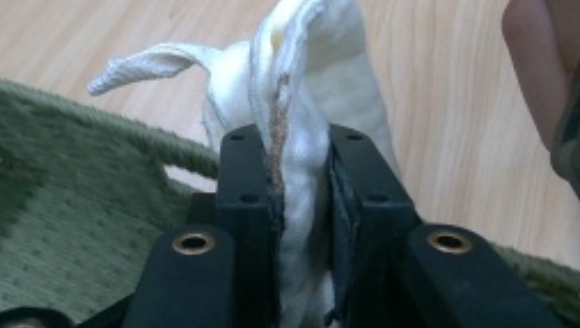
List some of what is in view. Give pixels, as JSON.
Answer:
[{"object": "cloth", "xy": [310, 47]}]

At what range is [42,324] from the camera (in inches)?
2.38

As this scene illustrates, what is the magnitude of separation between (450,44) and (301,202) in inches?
11.81

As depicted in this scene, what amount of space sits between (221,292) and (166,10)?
366mm

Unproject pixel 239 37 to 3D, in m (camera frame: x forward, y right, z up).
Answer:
(0.373, -0.038, 0.094)

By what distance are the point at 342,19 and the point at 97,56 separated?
0.975 ft

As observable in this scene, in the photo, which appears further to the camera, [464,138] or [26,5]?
[26,5]

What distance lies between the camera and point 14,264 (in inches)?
10.97

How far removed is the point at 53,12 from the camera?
39.6 cm

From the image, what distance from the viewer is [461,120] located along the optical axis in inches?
12.95

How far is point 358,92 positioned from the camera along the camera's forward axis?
14.4 centimetres

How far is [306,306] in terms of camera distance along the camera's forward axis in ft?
0.329

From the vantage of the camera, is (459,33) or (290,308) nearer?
(290,308)

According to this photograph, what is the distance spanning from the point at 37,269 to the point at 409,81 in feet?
0.867

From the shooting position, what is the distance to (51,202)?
0.298 metres

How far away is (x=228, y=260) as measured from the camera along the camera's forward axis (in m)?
0.071

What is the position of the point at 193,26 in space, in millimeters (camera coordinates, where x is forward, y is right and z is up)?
(381, -75, 106)

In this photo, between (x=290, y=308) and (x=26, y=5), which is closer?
(x=290, y=308)
